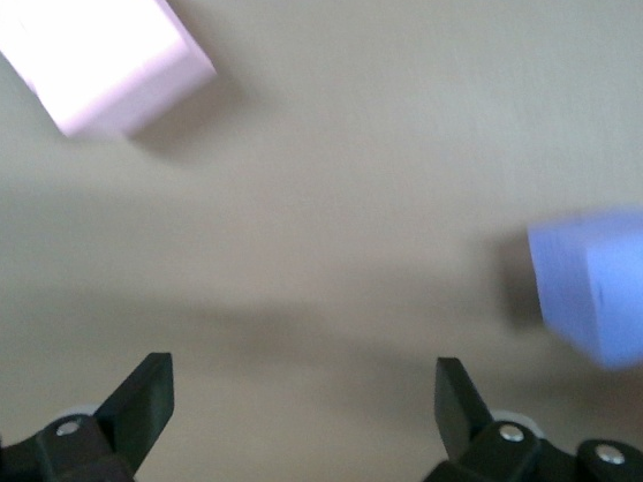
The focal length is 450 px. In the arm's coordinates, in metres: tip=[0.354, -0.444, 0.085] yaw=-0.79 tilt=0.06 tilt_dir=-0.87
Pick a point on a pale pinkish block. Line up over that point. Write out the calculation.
Pale pinkish block: at (80, 20)
Where the gripper would land: (305, 304)
Error right in the image ≈ -0.084 m
Error up in the image ≈ 0.137 m
Image right, in the arm's axes = (cos(yaw), sin(yaw)) = (cos(-0.79), sin(-0.79)) = (0.704, -0.710)
Image up, in the arm's axes = (-sin(yaw), cos(yaw)) = (0.710, 0.704)
Move = error right · image right + error up · image up = -0.084 · (0.704, -0.710) + 0.137 · (0.710, 0.704) = (0.038, 0.156) m
Goal = tip + move = (0.354, -0.444) + (0.038, 0.156) = (0.392, -0.288) m
Length of the move = √(0.038² + 0.156²) = 0.161 m
Lined up before moving (within 0.02 m)? 0.161 ≥ 0.02, so no
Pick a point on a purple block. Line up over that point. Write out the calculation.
Purple block: at (614, 271)
Where the gripper would land: (305, 304)
Error right in the image ≈ 0.145 m
Error up in the image ≈ 0.027 m
Image right, in the arm's axes = (cos(yaw), sin(yaw)) = (cos(-0.79), sin(-0.79)) = (0.704, -0.710)
Image up, in the arm's axes = (-sin(yaw), cos(yaw)) = (0.710, 0.704)
Move = error right · image right + error up · image up = 0.145 · (0.704, -0.710) + 0.027 · (0.710, 0.704) = (0.121, -0.084) m
Goal = tip + move = (0.354, -0.444) + (0.121, -0.084) = (0.475, -0.528) m
Length of the move = √(0.121² + (-0.084)²) = 0.147 m
Lined up before moving (within 0.02 m)? 0.147 ≥ 0.02, so no
